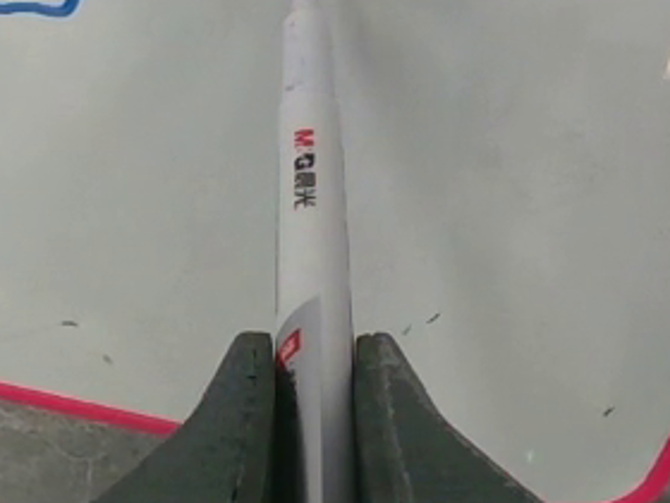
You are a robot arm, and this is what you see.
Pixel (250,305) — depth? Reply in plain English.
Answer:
25 cm, roughly.
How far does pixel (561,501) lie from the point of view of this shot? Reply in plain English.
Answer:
Its depth is about 28 cm.
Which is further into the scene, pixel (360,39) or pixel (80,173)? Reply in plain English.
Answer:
Looks like pixel (80,173).
